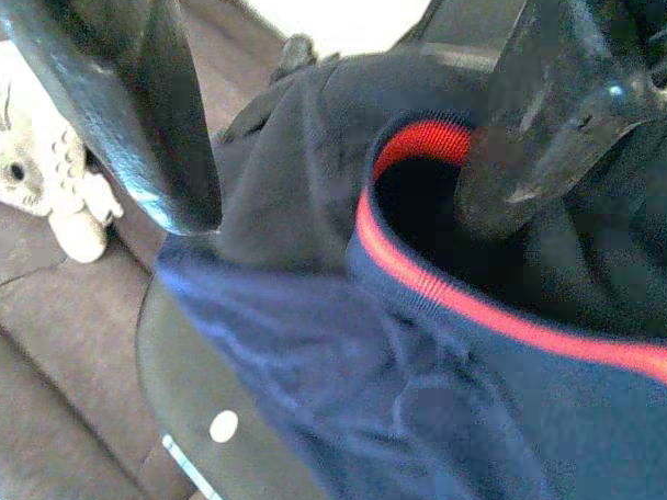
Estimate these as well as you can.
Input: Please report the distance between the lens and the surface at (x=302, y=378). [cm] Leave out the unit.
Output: 18.3
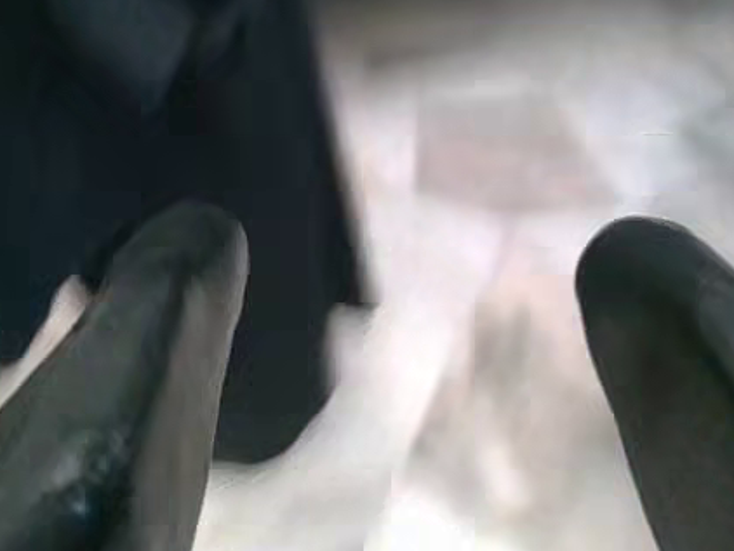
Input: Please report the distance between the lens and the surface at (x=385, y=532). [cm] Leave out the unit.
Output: 77.0
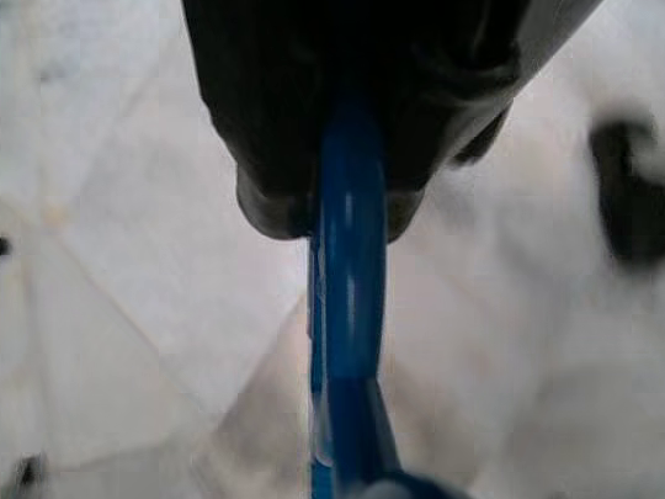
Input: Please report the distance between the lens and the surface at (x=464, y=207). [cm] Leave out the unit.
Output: 60.9
